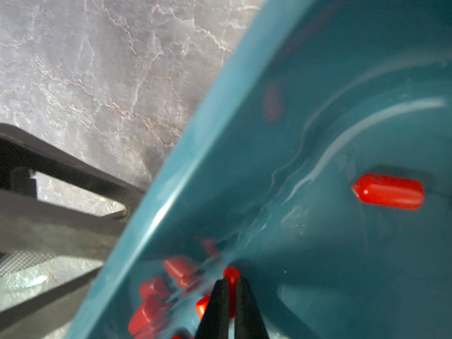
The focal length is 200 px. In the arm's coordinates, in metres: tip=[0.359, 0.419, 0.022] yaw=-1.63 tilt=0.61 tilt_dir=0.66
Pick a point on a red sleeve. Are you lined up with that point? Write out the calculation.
Red sleeve: at (231, 272)
Spot straight below the gripper: (234, 289)
Offset right in the picture ≈ 0.000 m
Offset up in the picture ≈ 0.009 m
Picture right, in the arm's axes = (cos(yaw), sin(yaw)) = (cos(-1.63), sin(-1.63)) = (-0.059, -0.998)
Picture up, in the arm's axes = (-sin(yaw), cos(yaw)) = (0.998, -0.059)
Move = offset right × picture right + offset up × picture up = 0.000 × (-0.059, -0.998) + 0.009 × (0.998, -0.059) = (0.009, -0.001) m
Goal = tip + move = (0.359, 0.419) + (0.009, -0.001) = (0.368, 0.418) m
Distance to move = √(0.009² + (-0.001)²) = 0.009 m
Lined up (within 0.02 m)? 0.009 < 0.02, so yes
